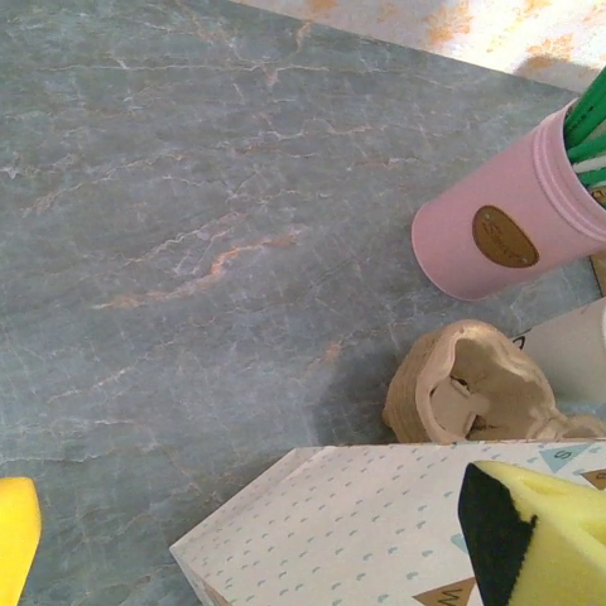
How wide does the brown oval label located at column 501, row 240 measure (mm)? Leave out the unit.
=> 35
